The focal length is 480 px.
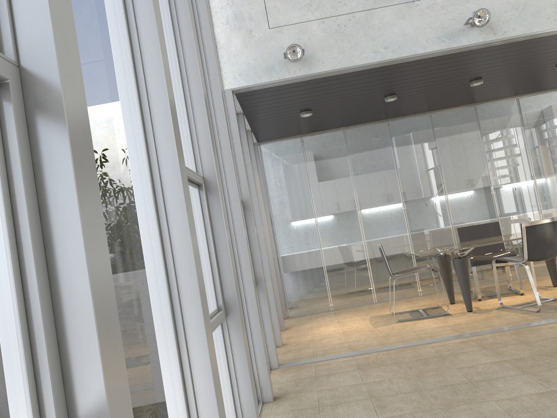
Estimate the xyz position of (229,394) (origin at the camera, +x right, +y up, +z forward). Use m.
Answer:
(-0.27, -1.01, 2.62)

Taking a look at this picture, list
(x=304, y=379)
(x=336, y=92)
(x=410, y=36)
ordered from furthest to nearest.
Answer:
(x=336, y=92)
(x=410, y=36)
(x=304, y=379)

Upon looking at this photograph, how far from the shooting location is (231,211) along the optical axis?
12.1 feet

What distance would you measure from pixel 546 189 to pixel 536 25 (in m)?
3.38

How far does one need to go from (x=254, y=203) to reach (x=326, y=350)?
180 centimetres

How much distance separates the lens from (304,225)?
7.31m

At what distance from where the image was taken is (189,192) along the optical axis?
196cm

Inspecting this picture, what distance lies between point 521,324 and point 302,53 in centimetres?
326

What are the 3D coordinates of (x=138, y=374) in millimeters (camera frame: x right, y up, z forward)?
(-405, -478, 1396)

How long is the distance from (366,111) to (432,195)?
5.67ft

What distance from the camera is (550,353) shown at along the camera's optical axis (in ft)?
11.8

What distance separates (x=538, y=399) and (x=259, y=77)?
3.47 metres

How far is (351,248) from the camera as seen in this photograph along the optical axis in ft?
23.9

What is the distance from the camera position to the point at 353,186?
24.1 feet

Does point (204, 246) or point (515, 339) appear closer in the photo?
point (204, 246)

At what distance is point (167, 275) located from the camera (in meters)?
1.84

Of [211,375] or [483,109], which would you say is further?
[483,109]

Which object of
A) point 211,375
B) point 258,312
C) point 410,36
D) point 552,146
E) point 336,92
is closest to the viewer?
point 211,375

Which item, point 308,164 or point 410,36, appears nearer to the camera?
point 410,36

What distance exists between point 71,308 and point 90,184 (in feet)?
0.85

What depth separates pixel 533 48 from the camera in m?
5.06

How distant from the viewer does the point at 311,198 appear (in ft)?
24.0

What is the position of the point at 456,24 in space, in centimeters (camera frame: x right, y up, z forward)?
(170, 176, 461)
